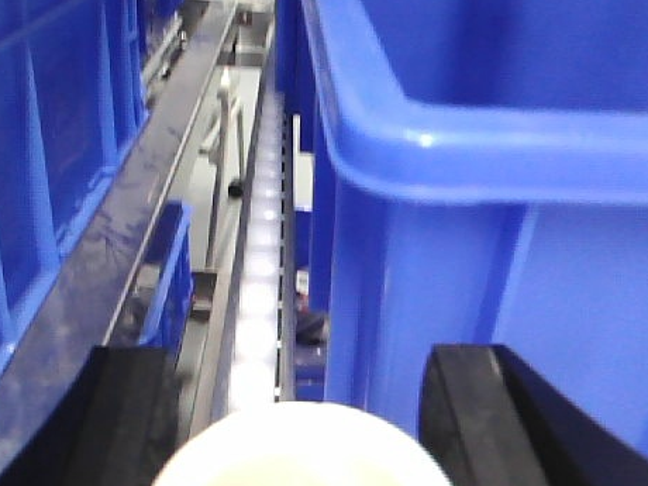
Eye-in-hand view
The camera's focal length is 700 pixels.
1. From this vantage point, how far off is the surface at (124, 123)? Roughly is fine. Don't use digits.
Fifty-two centimetres.
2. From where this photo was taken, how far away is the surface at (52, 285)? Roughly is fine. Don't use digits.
Thirty-five centimetres.
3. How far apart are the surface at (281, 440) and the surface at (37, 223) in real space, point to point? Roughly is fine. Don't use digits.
Thirty centimetres.
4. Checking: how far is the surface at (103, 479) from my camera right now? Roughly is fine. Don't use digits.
Eight centimetres.
